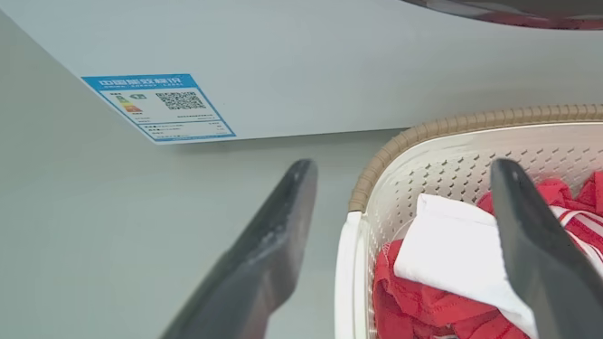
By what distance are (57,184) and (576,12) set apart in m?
0.453

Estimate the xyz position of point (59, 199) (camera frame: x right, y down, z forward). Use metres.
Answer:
(-0.216, 0.027, 0.454)

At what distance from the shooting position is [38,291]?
0.425 metres

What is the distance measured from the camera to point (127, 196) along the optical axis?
450 millimetres

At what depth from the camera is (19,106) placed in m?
0.491

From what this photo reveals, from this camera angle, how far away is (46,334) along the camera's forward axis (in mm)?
409

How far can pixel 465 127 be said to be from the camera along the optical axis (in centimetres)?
28.0

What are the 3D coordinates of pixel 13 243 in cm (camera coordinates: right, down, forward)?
(-24.9, 6.5, 44.4)

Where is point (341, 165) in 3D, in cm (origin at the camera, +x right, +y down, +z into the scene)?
(3.9, -0.4, 43.5)

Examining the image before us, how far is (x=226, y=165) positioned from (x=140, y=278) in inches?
4.81

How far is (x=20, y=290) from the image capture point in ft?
1.401

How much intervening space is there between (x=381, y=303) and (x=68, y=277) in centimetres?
27.3

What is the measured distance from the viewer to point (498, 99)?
1.131 feet

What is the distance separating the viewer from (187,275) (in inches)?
16.39

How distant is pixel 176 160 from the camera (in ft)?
1.502
